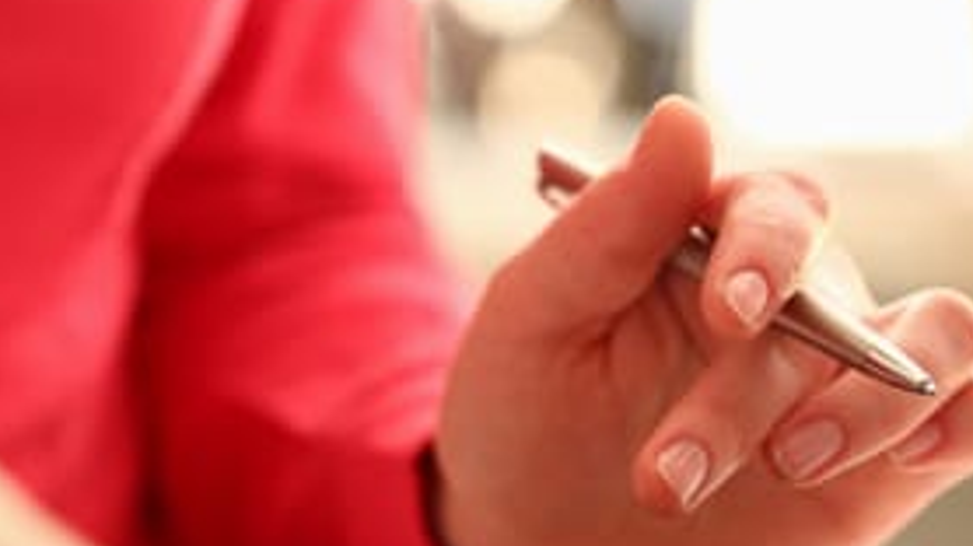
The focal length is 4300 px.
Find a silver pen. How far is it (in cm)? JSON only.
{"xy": [789, 316], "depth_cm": 97.8}
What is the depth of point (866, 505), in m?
1.05
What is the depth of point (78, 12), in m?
1.23
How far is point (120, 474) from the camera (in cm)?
134.2
